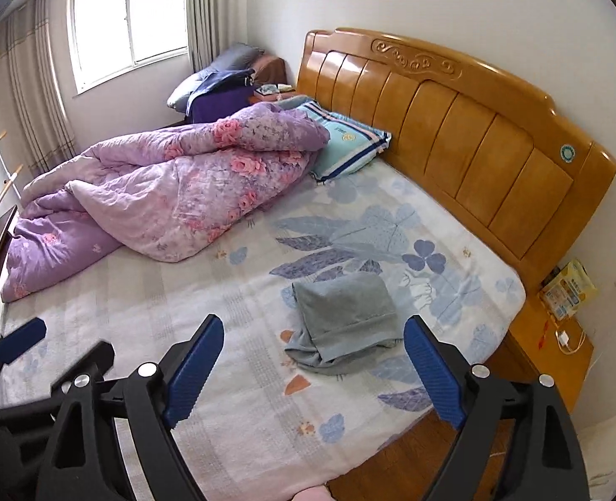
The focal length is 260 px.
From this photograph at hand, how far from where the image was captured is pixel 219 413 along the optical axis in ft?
1.640

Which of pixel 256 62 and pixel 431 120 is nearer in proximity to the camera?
pixel 431 120

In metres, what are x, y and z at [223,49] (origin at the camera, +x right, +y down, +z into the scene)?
(-0.958, -2.279, 2.211)

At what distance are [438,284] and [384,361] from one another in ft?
1.029

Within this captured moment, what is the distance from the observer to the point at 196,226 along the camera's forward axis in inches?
30.97

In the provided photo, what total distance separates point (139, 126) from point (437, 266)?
10.589ft

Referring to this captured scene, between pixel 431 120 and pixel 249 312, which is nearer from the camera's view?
pixel 249 312

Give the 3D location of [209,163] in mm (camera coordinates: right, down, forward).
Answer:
(-353, -315, 863)

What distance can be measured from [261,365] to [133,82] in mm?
3140

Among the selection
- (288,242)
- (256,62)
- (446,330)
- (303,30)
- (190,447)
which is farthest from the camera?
(256,62)

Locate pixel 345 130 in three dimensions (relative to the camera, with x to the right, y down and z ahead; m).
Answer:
(0.176, -0.571, 1.148)

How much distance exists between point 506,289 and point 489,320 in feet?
0.515

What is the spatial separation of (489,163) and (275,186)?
0.777 meters

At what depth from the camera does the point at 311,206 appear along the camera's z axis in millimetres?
976

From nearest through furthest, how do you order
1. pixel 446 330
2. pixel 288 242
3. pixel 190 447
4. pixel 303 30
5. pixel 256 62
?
pixel 190 447, pixel 446 330, pixel 288 242, pixel 303 30, pixel 256 62

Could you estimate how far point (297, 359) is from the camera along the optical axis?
1.965ft

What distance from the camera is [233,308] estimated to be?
694 millimetres

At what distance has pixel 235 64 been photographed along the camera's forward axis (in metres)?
1.964

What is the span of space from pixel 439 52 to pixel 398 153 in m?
0.517

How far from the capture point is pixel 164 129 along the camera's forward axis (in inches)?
42.50

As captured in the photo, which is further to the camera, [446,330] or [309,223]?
[309,223]

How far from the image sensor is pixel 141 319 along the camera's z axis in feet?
2.112

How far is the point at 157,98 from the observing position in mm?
2265
